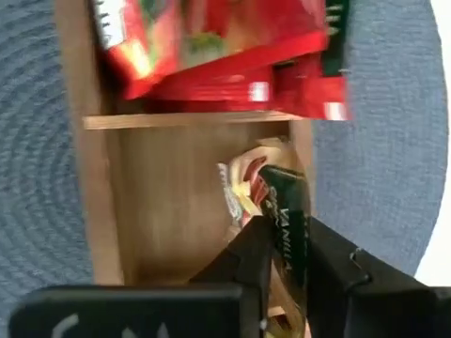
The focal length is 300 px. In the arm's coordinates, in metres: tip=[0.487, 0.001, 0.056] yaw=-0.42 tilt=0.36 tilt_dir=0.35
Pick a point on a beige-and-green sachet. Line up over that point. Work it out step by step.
Beige-and-green sachet: at (286, 246)
Where the gripper would land: (246, 194)
Offset right in the image: about -0.009 m, ignoring height (the point only appears right of the landing spot because of the viewpoint)
Offset up in the image: about 0.001 m
Image right, in the arm's axes = (cos(yaw), sin(yaw)) = (cos(-0.42), sin(-0.42)) = (0.913, -0.408)
Image up, in the arm's axes = (-sin(yaw), cos(yaw)) = (0.408, 0.913)
Move = offset right * image right + offset up * image up = -0.009 * (0.913, -0.408) + 0.001 * (0.408, 0.913) = (-0.008, 0.005) m
Goal = tip + move = (0.487, 0.001) + (-0.008, 0.005) = (0.479, 0.006) m
Length of the move = sqrt((-0.008)^2 + 0.005^2) = 0.009 m
Lined up before the move (within 0.02 m)? 0.009 < 0.02, so yes
